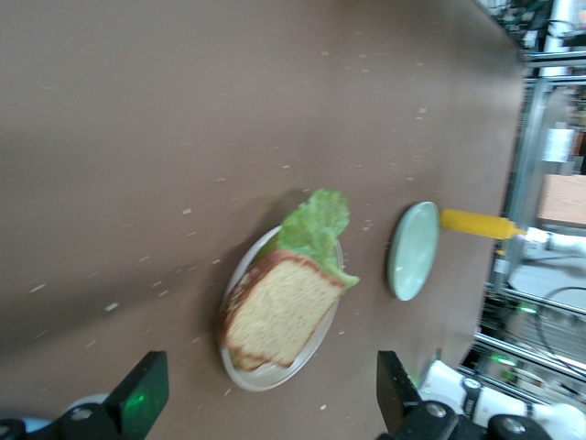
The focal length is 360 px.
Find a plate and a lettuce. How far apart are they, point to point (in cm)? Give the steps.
Plate: at (412, 252), depth ~ 72.8 cm
Lettuce: at (309, 231), depth ~ 35.7 cm
Gap across the image ~ 23.1 cm
Depth gap = 72.8 - 35.7 = 37.1 cm
Distance = sqrt(gap across the image**2 + depth gap**2) = sqrt(23.1**2 + 37.1**2) = 43.7 cm
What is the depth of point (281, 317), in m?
0.352
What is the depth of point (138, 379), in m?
0.123
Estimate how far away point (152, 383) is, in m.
0.133
